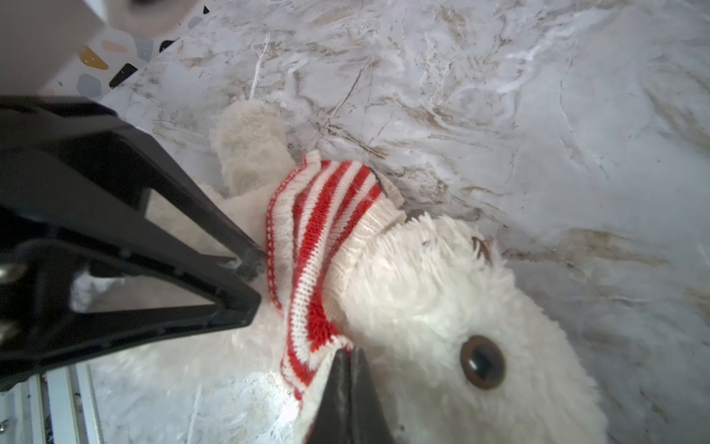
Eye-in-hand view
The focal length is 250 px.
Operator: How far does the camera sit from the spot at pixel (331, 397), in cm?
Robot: It's roughly 7.0 cm from the lens.
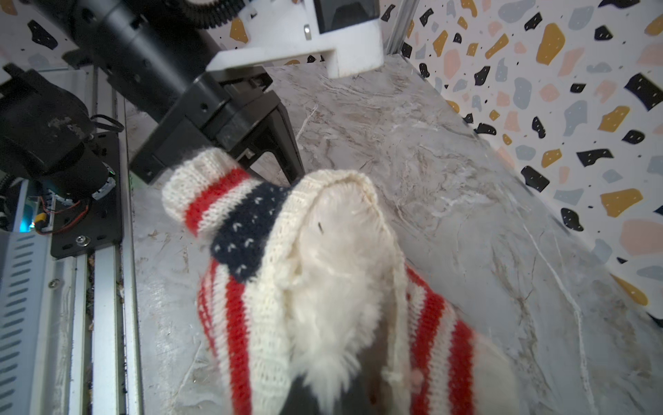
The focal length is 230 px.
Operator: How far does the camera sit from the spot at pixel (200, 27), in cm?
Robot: It's roughly 12.3 cm from the lens.
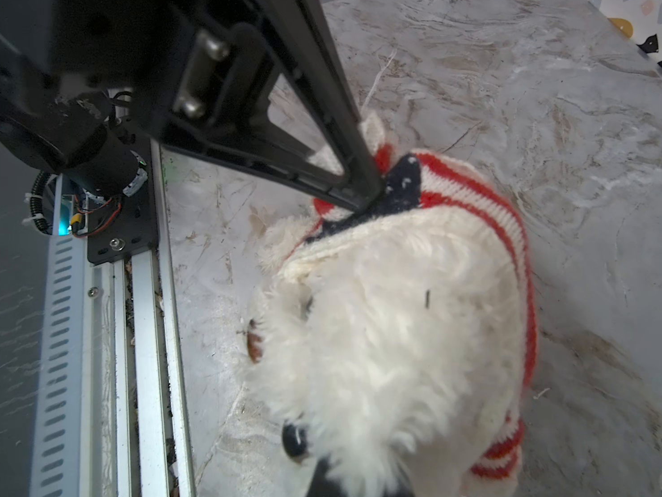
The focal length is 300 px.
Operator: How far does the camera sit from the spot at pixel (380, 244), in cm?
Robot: It's roughly 9.6 cm from the lens.
